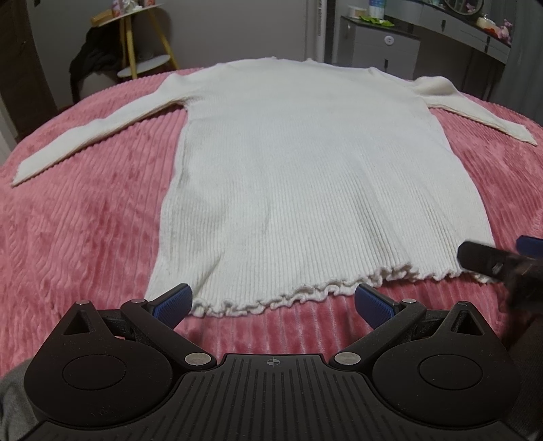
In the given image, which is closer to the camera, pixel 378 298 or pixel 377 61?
pixel 378 298

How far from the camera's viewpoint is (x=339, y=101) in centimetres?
35.8

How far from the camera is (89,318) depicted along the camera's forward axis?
0.228 feet

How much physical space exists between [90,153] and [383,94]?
506 mm

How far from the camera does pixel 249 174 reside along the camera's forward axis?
0.265 m

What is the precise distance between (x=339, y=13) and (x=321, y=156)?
1634mm

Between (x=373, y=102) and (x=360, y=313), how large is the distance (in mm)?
354

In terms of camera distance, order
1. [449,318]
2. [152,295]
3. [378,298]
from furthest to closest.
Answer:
[152,295] > [378,298] > [449,318]

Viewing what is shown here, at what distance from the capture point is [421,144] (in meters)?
0.289

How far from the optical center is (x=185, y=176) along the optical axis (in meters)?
0.261

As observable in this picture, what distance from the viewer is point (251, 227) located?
0.752ft

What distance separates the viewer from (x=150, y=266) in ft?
0.683

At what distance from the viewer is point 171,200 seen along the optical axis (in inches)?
8.87

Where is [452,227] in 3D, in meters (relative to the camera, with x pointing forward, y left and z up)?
(0.208, -0.179, -0.003)

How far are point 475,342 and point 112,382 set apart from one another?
0.337 ft

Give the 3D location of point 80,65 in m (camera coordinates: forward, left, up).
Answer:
(1.120, 1.330, 1.112)

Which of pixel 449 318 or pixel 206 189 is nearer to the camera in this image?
pixel 449 318

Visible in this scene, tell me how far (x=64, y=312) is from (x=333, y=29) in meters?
1.677

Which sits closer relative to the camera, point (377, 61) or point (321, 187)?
point (321, 187)

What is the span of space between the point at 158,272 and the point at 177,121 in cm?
24.9

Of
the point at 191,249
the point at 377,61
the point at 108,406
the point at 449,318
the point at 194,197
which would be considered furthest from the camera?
the point at 377,61

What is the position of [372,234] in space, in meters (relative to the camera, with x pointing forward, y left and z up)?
(0.210, -0.087, -0.008)

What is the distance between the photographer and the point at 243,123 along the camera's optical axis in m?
0.320
